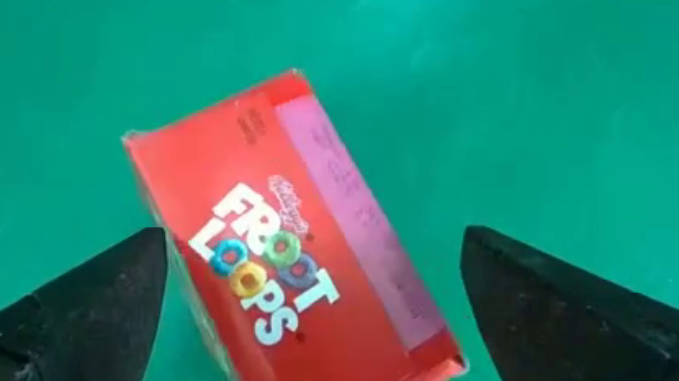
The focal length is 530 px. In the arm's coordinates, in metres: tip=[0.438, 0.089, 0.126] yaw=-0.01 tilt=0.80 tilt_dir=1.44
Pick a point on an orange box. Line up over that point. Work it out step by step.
Orange box: pixel (329, 337)
Going straight down, the gripper lands at: (328, 255)
Offset right in the picture ≈ -0.001 m
Offset up in the picture ≈ -0.016 m
Picture right, in the arm's axes = (cos(yaw), sin(yaw)) = (cos(-0.01), sin(-0.01)) = (1.000, -0.010)
Picture up, in the arm's axes = (-sin(yaw), cos(yaw)) = (0.010, 1.000)
Move = offset right · picture right + offset up · picture up = -0.001 · (1.000, -0.010) + (-0.016) · (0.010, 1.000) = (-0.001, -0.016) m
Target = tip + move = (0.438, 0.089) + (-0.001, -0.016) = (0.437, 0.073) m
Length of the move = √((-0.001)² + (-0.016)²) = 0.016 m
Lined up before moving (within 0.02 m)? 0.016 < 0.02, so yes
